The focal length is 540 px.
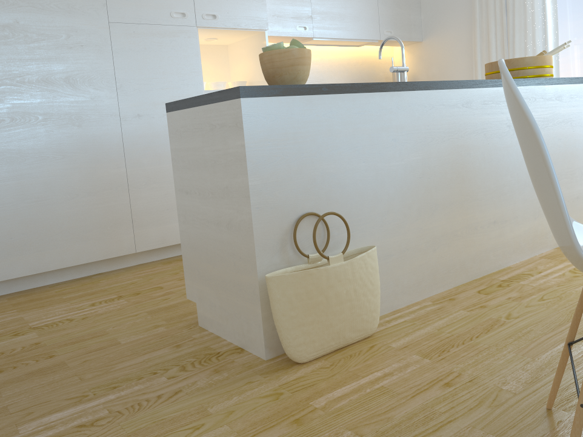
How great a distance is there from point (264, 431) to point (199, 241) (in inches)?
35.7

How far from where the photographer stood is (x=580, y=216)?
3.22 meters

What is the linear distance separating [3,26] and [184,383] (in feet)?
7.55

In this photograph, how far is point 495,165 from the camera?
105 inches

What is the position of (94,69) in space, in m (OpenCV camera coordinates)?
(-1.20, -0.91, 3.20)

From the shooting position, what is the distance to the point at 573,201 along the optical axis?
3.15 m

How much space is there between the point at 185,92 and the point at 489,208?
81.9 inches

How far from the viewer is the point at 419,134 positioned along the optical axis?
2.30m

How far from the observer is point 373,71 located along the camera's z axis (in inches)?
213

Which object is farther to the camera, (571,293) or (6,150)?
(6,150)

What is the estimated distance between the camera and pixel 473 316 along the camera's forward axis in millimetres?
2147

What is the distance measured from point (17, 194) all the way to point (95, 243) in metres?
0.53

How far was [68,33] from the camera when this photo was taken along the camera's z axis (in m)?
3.09

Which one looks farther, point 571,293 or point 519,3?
point 519,3

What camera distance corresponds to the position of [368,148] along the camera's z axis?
2128 mm

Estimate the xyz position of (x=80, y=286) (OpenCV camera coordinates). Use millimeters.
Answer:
(-1225, 394, 3133)

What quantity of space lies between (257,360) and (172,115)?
103 cm

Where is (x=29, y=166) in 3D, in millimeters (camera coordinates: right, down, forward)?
(-1497, -294, 3031)

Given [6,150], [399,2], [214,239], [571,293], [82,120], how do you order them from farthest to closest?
[399,2] > [82,120] > [6,150] > [571,293] > [214,239]

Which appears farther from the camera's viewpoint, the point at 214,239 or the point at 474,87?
the point at 474,87

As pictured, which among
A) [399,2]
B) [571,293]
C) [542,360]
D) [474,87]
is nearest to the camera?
[542,360]

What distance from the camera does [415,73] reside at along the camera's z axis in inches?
212

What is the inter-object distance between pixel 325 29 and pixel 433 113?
246 cm
